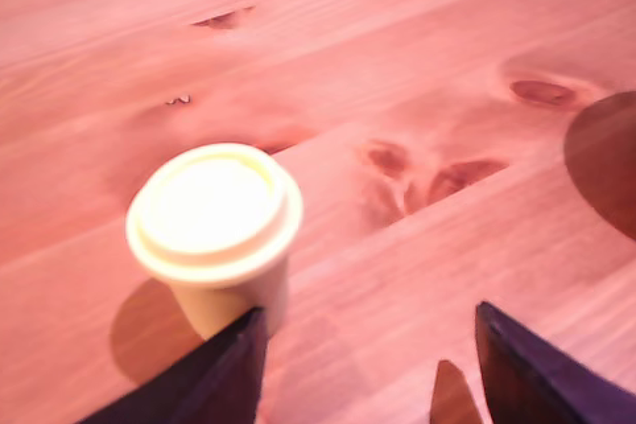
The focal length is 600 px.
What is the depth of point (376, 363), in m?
0.143
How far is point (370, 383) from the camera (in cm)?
13.9
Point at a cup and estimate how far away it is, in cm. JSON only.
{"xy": [213, 222], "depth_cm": 11.6}
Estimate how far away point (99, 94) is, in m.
0.220
